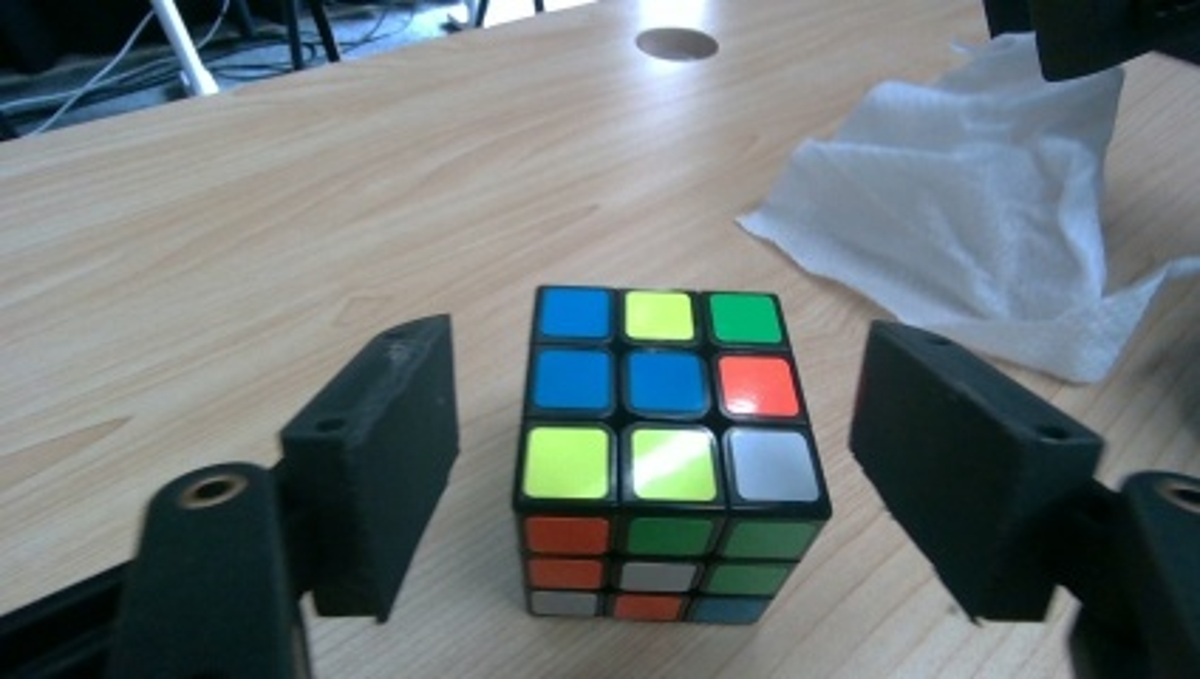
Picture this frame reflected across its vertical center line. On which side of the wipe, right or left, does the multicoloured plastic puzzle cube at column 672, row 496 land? right
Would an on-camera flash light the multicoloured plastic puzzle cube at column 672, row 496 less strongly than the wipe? no
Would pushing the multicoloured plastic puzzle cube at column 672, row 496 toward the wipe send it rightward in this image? yes
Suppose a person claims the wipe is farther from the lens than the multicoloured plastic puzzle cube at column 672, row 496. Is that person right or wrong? right
